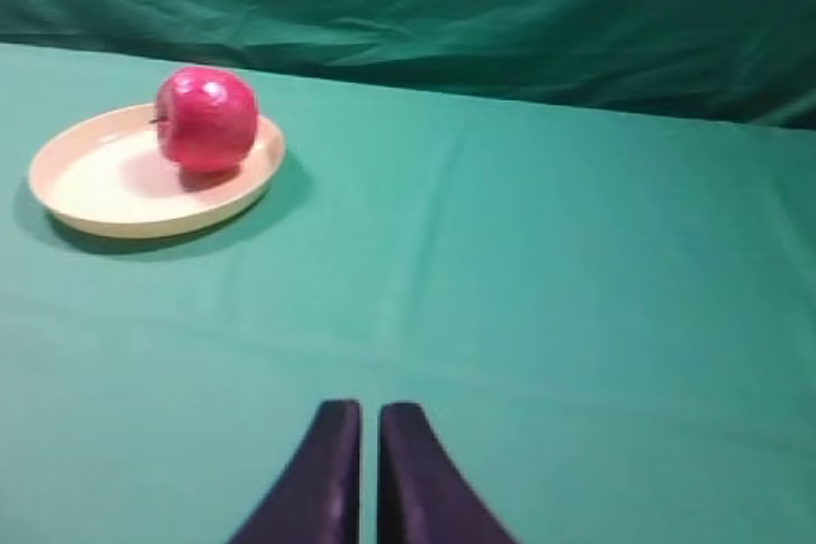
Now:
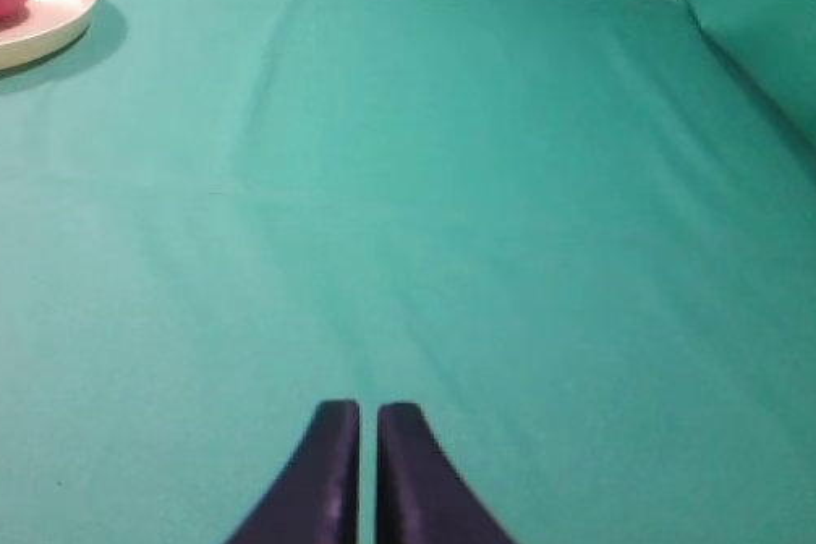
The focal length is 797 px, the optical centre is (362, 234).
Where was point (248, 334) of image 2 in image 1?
hidden
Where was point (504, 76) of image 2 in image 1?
[657, 236]
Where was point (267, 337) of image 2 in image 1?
hidden
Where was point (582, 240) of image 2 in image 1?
[730, 437]
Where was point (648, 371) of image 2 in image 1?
out of view
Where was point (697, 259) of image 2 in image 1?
out of view
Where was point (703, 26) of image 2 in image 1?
out of view
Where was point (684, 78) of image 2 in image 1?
out of view
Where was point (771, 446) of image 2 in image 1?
out of view
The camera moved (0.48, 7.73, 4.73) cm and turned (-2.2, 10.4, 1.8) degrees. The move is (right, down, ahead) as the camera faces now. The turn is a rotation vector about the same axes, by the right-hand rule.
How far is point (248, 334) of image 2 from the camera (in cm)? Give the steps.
Same point in image 1: hidden, so can't triangulate
Depth by eye ≈ 32.1 cm
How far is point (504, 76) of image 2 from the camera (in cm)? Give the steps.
Same point in image 1: (657, 236)
Lens distortion: small
With the camera's turn undone = (657, 236) rotated by (2.2, -10.4, -1.8) degrees = (501, 199)
Disparity in y = 199 - 76 = 123 px
Pixels from centre = 199 - 234 = -35 px
Depth = (focal length · move down - pixels from centre · move ahead) / disparity = (797 · 7.73 - (-35) · 4.73) / 123 = (6160.81 - (-165.55)) / 123 = 6326.36 / 123 = 51.4 cm
